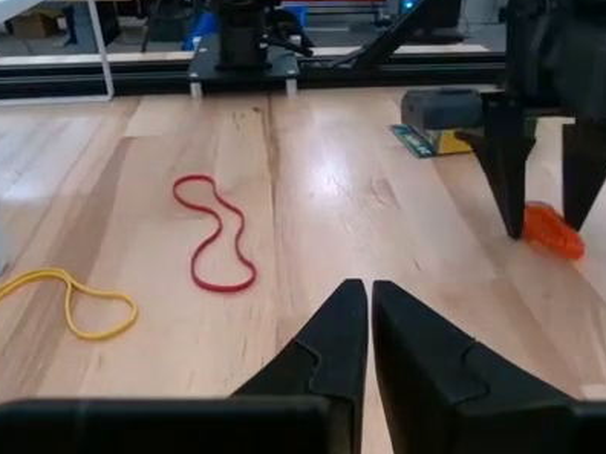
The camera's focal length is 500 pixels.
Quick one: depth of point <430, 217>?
350 mm.

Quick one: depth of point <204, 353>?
251 mm.

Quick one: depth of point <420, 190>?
382 mm.

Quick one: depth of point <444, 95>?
277 mm.

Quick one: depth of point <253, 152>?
444 mm.

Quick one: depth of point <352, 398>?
61 mm.

